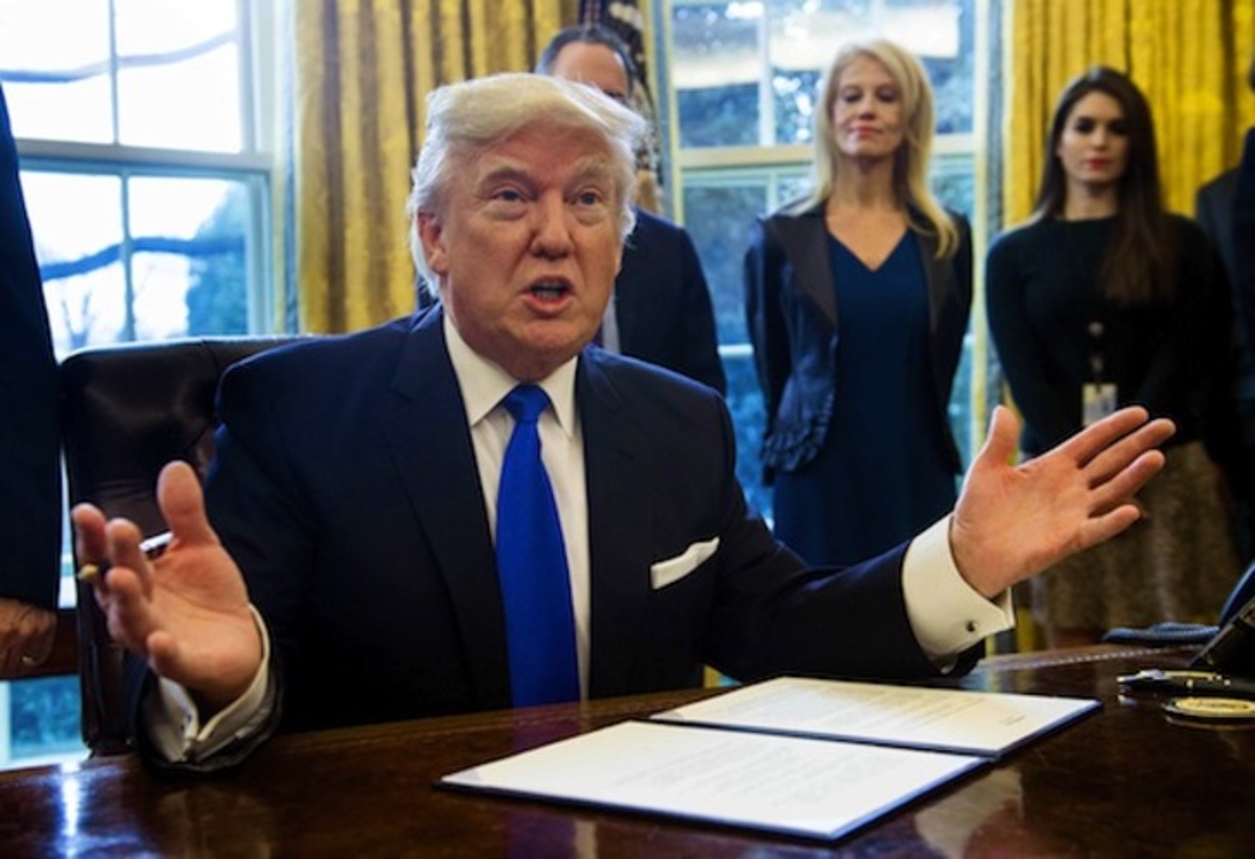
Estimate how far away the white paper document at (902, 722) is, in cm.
134.2
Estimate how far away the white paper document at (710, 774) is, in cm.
111.5
